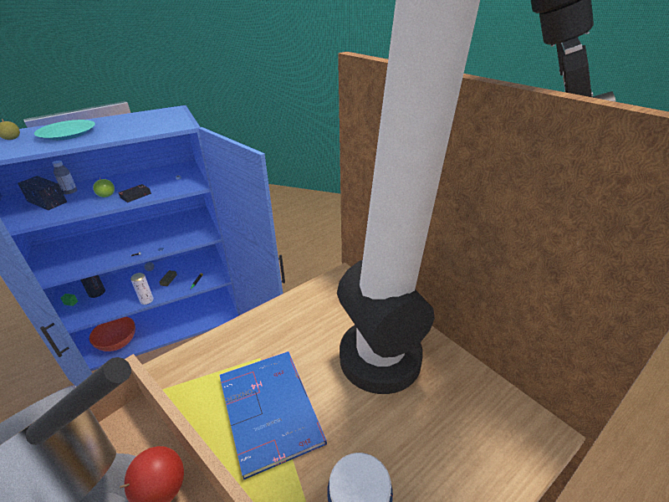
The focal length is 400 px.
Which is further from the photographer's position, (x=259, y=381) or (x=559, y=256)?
(x=259, y=381)

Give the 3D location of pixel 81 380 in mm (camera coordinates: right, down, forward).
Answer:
(-926, 473, 1459)

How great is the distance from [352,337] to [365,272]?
17.6 cm

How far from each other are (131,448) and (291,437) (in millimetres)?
228

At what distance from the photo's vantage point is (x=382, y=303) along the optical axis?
1.807 ft

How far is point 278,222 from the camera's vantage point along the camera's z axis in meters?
2.66

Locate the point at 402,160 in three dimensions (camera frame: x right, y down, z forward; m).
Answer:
(0.076, -0.102, 0.447)

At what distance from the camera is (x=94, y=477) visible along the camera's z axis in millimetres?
433

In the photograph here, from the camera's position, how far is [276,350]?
0.71 metres

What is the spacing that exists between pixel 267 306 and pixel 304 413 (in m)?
0.26

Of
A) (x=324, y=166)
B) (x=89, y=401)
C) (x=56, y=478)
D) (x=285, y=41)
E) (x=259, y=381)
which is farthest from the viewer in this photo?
(x=324, y=166)

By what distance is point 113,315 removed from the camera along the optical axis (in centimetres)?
162.5

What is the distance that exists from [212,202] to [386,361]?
45.11 inches

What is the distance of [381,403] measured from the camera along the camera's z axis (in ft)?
2.03

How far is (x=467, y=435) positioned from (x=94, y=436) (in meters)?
0.48

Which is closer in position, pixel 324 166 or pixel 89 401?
pixel 89 401

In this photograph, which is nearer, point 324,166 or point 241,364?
point 241,364

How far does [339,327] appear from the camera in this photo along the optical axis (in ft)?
2.47

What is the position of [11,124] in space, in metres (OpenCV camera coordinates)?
(-1.056, -0.414, 1.303)

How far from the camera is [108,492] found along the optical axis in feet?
1.69

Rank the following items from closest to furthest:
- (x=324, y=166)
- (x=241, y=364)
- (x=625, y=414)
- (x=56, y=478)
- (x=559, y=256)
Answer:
(x=56, y=478) → (x=559, y=256) → (x=241, y=364) → (x=625, y=414) → (x=324, y=166)

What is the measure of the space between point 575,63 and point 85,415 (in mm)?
707

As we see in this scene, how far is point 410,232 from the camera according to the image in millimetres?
495
